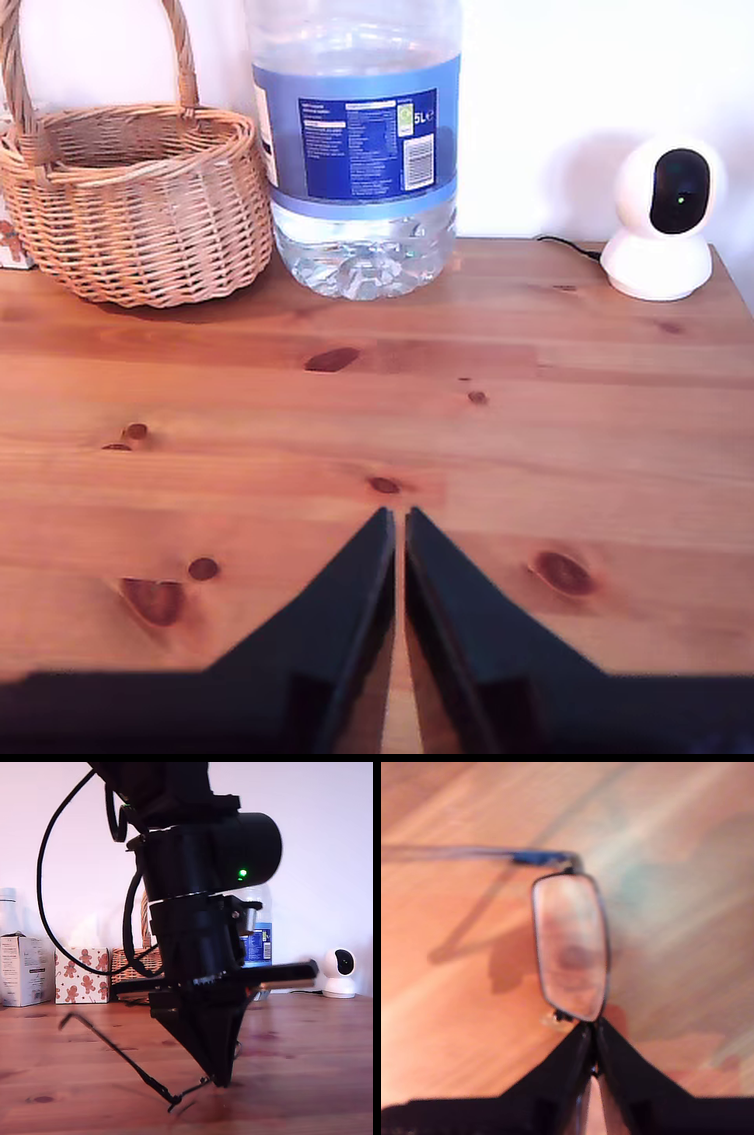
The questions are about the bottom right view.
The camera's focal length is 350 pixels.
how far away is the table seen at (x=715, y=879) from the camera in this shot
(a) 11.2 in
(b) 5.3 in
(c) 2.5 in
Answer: b
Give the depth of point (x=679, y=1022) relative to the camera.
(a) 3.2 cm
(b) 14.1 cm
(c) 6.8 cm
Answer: b
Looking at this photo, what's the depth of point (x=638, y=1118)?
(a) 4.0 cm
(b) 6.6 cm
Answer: b
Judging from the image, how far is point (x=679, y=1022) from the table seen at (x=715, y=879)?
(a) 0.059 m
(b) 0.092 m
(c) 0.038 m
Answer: a
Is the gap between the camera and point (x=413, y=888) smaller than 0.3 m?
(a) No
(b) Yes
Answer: b
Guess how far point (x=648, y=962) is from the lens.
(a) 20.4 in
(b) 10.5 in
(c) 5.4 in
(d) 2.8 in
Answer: c
